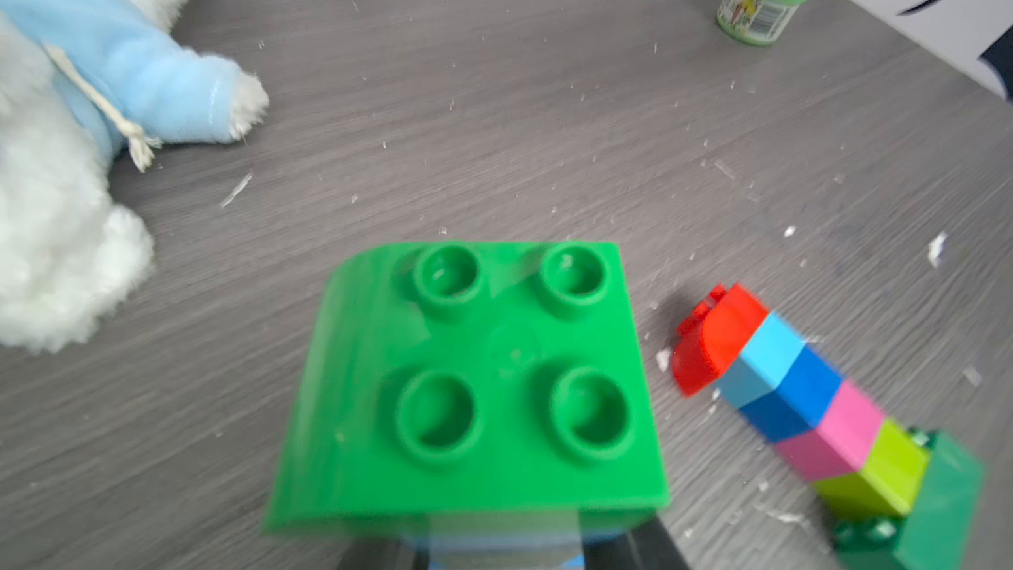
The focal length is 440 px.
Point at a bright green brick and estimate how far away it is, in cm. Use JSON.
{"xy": [880, 489], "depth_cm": 17.0}
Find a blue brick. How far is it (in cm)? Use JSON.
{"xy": [759, 370], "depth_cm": 19.0}
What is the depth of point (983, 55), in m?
0.493
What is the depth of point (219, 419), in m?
0.175
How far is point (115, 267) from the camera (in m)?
0.187
